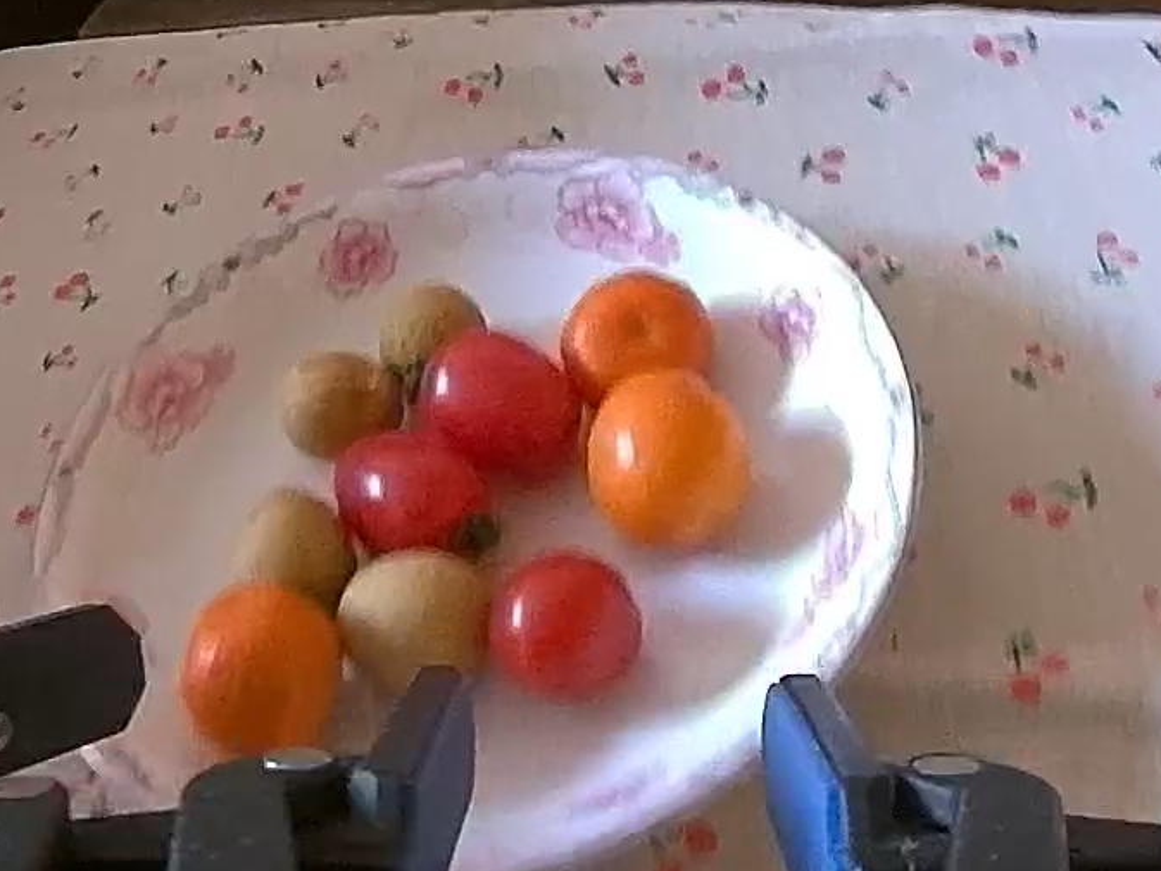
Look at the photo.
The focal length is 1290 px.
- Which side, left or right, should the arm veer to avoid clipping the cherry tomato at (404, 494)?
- right
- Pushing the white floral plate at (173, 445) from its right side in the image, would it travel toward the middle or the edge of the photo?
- the edge
